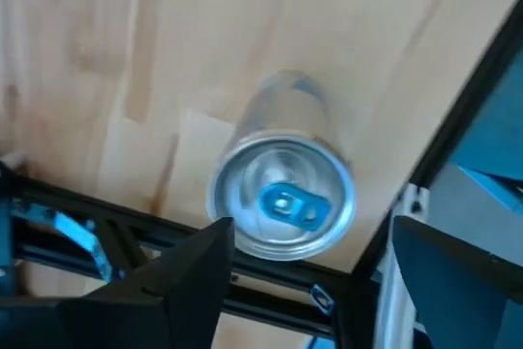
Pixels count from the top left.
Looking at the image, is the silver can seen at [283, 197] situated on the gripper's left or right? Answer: Left.
